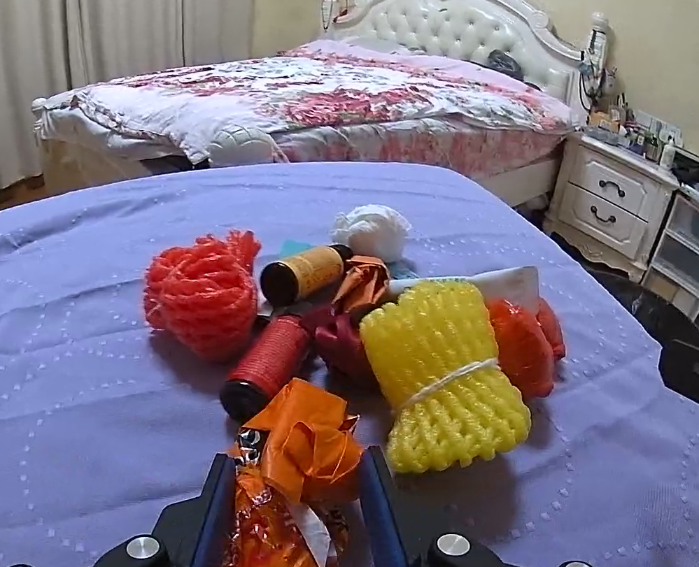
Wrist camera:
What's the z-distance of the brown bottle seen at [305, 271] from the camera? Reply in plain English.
Roughly 8.7 in from the viewpoint.
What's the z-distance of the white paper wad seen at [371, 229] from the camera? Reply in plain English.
Looks like 10.4 in.
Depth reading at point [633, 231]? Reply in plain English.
The depth is 60.9 in.
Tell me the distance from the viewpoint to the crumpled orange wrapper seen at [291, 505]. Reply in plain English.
The crumpled orange wrapper seen at [291, 505] sits about 3.7 in away.
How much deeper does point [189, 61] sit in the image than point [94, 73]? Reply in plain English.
19.3 in.
